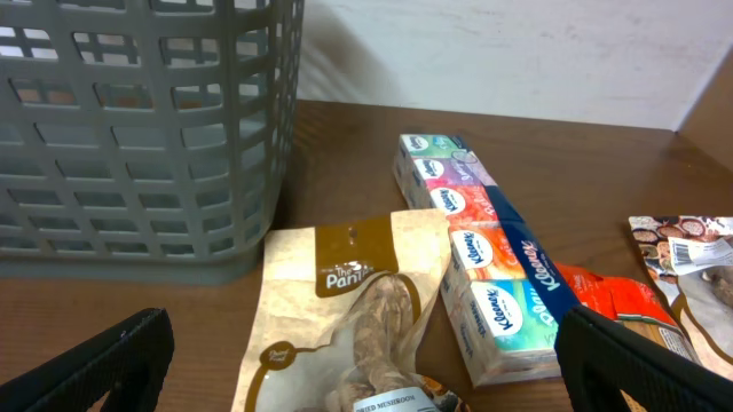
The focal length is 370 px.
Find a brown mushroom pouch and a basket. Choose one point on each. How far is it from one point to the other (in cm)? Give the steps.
Brown mushroom pouch: pixel (352, 274), depth ≈ 30.0 cm
Basket: pixel (149, 85), depth ≈ 17.2 cm
Difference in the image plane ≈ 14.4 cm
Depth difference = 30.0 − 17.2 = 12.8 cm
Distance = √(difference in the image plane² + depth difference²) = √(14.4² + 12.8²) = 19.3 cm
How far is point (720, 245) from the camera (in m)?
0.339
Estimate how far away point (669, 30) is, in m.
0.536
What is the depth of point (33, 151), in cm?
19.3
